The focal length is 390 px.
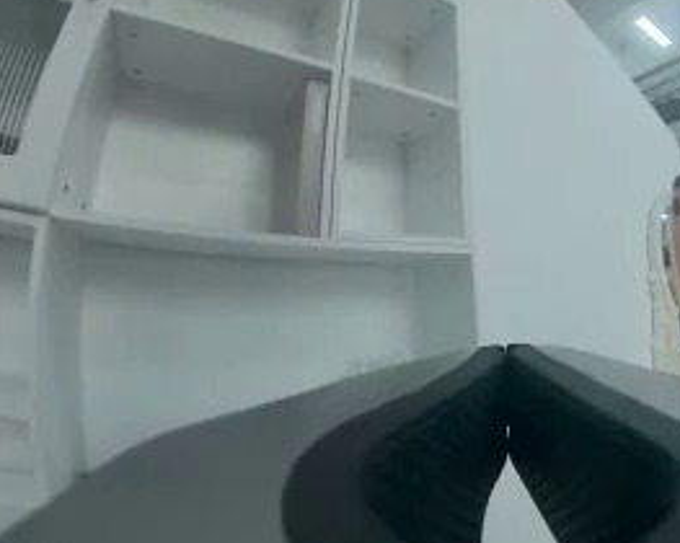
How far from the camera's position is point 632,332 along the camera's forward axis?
1309mm

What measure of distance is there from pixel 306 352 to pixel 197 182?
40.0 cm

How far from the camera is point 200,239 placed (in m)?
0.616

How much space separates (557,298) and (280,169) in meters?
0.919

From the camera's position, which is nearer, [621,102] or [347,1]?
[347,1]

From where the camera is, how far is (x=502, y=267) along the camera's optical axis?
1.051 metres

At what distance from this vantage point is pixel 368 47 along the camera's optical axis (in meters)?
0.950

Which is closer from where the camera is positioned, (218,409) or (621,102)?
(218,409)

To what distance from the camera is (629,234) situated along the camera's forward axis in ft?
4.560

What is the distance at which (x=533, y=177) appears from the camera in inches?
45.44

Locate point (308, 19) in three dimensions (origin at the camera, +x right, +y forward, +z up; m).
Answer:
(-0.117, 0.880, 0.611)

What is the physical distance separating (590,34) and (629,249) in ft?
4.004

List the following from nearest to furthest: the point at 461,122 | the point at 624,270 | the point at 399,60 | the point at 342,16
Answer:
1. the point at 342,16
2. the point at 461,122
3. the point at 399,60
4. the point at 624,270

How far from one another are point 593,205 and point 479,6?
3.003ft

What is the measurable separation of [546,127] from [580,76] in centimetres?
50.8

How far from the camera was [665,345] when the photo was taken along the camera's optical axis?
134.0 centimetres

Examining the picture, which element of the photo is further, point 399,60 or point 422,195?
point 399,60

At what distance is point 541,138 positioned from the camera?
47.18 inches

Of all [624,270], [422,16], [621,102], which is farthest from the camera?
[621,102]

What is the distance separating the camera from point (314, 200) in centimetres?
64.4

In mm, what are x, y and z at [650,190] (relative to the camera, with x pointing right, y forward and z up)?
(1563, 1541, 354)

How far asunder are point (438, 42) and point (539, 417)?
3.217 feet

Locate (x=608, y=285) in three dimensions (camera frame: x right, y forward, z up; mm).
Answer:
(994, 1266, -104)
